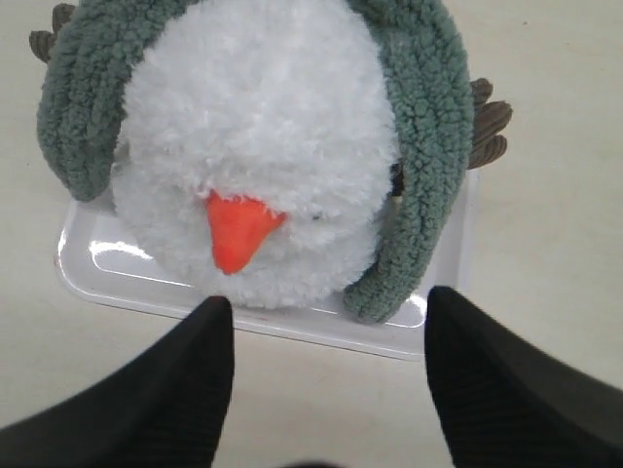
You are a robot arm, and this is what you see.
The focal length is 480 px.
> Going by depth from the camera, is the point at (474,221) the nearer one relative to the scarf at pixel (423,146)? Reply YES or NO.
NO
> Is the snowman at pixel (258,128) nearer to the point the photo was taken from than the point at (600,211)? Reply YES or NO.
YES
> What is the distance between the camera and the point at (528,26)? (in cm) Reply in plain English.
The point at (528,26) appears at a camera distance of 37.8 centimetres.
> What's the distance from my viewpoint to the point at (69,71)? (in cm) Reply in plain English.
Seen from the camera, the point at (69,71) lies at a depth of 18.8 centimetres.
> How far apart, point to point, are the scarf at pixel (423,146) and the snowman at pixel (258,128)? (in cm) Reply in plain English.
The scarf at pixel (423,146) and the snowman at pixel (258,128) sit about 7.0 centimetres from each other.
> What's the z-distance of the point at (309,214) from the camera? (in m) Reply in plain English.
The range from the camera to the point at (309,214) is 0.170 metres.
